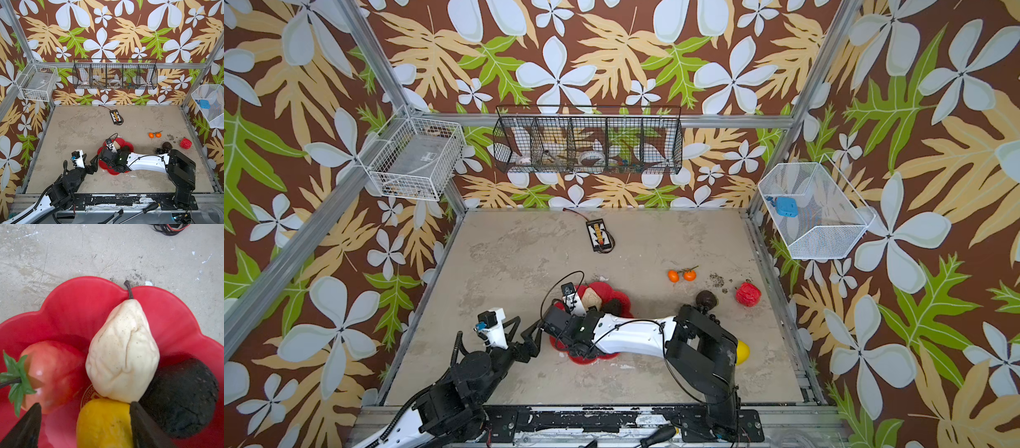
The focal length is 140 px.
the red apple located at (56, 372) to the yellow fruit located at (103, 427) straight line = 4.9 cm.
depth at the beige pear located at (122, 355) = 11.4 cm.
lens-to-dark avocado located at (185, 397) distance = 12.8 cm.
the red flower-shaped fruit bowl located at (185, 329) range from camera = 16.0 cm.
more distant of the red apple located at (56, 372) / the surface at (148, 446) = The red apple located at (56, 372).
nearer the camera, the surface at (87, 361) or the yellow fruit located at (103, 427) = The yellow fruit located at (103, 427).
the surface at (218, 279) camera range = 26.2 cm.
